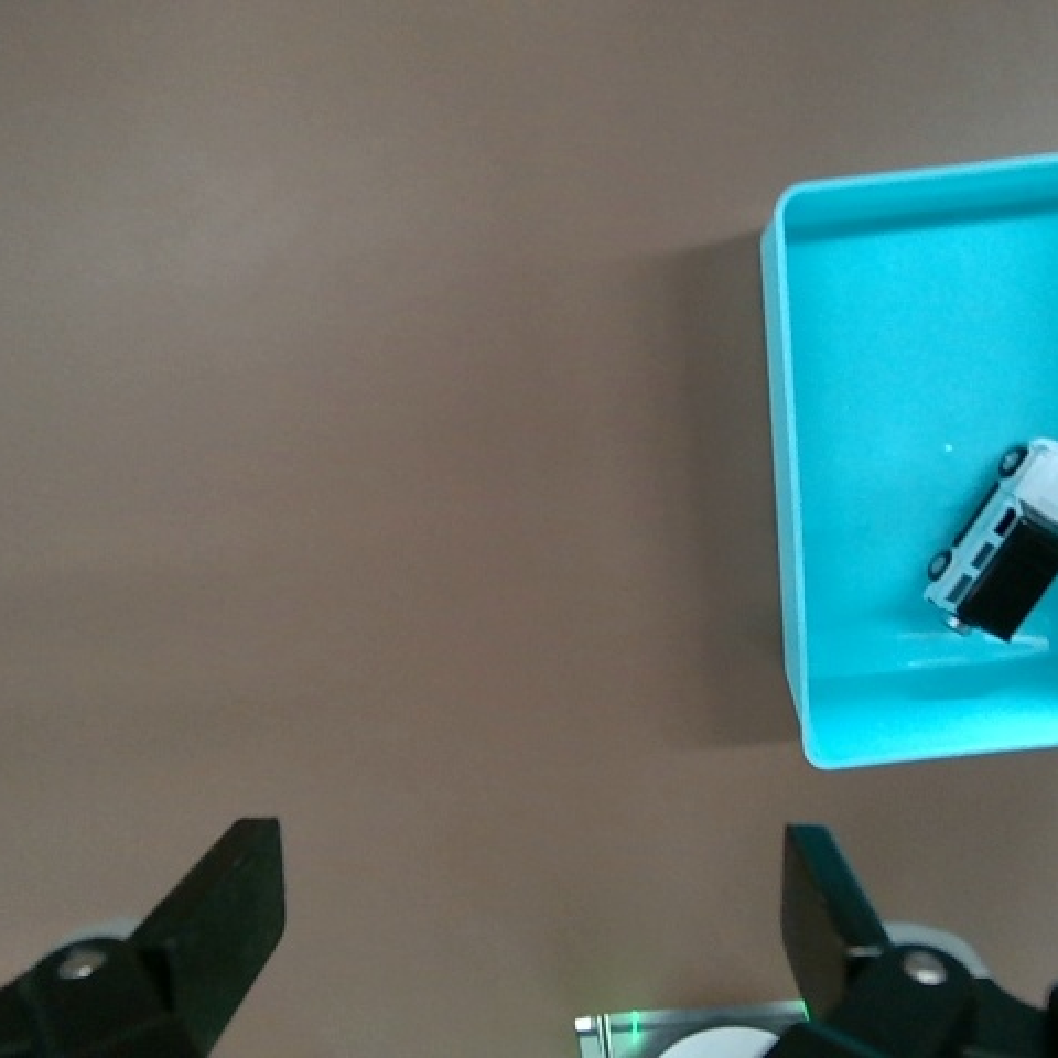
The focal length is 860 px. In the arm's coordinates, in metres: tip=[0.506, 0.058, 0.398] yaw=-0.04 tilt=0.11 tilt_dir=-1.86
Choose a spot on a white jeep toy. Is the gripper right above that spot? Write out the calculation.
White jeep toy: at (1015, 543)
Where the gripper would land: (591, 489)
Gap right in the picture ≈ 0.255 m
Gap up in the picture ≈ -0.027 m
Picture right, in the arm's axes = (cos(yaw), sin(yaw)) = (cos(-0.04), sin(-0.04)) = (0.999, -0.040)
Picture up, in the arm's axes = (-sin(yaw), cos(yaw)) = (0.040, 0.999)
Move = gap right · picture right + gap up · picture up = 0.255 · (0.999, -0.040) + (-0.027) · (0.040, 0.999) = (0.254, -0.037) m
New position = tip + move = (0.506, 0.058) + (0.254, -0.037) = (0.760, 0.021) m
Length of the move = √(0.254² + (-0.037)²) = 0.257 m
Lined up (within 0.02 m)? 0.257 ≥ 0.02, so no
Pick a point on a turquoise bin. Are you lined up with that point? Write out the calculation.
Turquoise bin: at (785, 441)
Where the gripper would land: (591, 489)
Gap right in the picture ≈ 0.108 m
Gap up in the picture ≈ 0.039 m
Picture right, in the arm's axes = (cos(yaw), sin(yaw)) = (cos(-0.04), sin(-0.04)) = (0.999, -0.040)
Picture up, in the arm's axes = (-sin(yaw), cos(yaw)) = (0.040, 0.999)
Move = gap right · picture right + gap up · picture up = 0.108 · (0.999, -0.040) + 0.039 · (0.040, 0.999) = (0.109, 0.035) m
New position = tip + move = (0.506, 0.058) + (0.109, 0.035) = (0.615, 0.093) m
Length of the move = √(0.109² + 0.035²) = 0.114 m
Lined up (within 0.02 m)? 0.114 ≥ 0.02, so no
